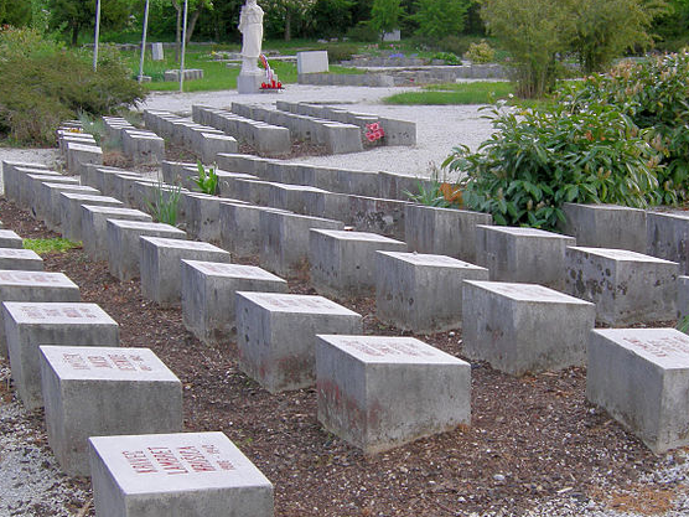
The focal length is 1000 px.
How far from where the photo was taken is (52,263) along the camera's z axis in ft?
25.9

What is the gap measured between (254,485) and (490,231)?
3.59 metres

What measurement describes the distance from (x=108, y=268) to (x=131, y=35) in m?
47.1

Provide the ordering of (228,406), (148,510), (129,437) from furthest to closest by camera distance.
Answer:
(228,406) → (129,437) → (148,510)

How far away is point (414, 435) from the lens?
4.14m

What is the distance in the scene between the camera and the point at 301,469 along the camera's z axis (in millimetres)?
3998

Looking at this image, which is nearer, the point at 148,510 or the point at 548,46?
the point at 148,510

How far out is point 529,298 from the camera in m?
4.88

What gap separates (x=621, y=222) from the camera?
270 inches

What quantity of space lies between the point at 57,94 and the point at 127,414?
1390cm

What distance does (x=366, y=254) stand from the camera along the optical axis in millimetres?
6466

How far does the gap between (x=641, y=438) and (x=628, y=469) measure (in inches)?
9.6

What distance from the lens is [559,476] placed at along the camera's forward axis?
3846 mm

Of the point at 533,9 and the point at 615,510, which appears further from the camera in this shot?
the point at 533,9

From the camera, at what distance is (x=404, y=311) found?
566cm

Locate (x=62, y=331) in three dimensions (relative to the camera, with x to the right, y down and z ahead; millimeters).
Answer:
(-1319, 343, 4754)

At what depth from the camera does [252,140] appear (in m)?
15.2

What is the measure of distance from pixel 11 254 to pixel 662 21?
41027 millimetres

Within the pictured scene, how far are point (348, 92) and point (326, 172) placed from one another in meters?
16.8

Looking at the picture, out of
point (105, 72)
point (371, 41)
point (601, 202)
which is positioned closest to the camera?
point (601, 202)

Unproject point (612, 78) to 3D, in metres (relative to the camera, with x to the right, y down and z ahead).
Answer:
(2.61, -1.75, 9.58)

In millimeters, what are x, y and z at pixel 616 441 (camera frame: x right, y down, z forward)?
(1132, 764, 4104)
